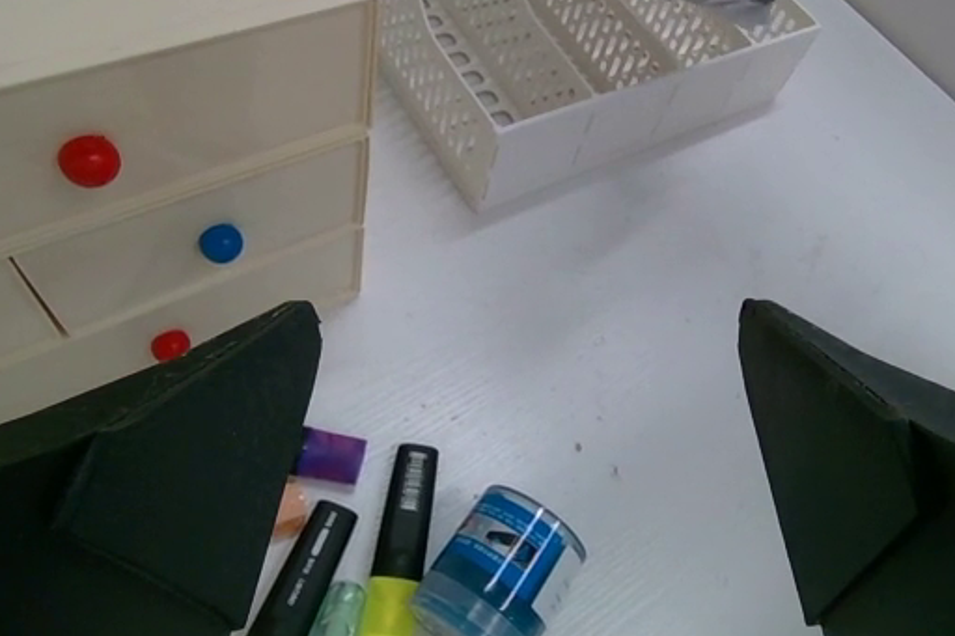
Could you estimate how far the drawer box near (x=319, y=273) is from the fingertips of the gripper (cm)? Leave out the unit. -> 30.2
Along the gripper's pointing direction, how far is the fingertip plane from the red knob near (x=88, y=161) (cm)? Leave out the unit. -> 9.9
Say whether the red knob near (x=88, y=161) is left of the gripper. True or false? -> true
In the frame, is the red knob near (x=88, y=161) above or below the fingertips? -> above
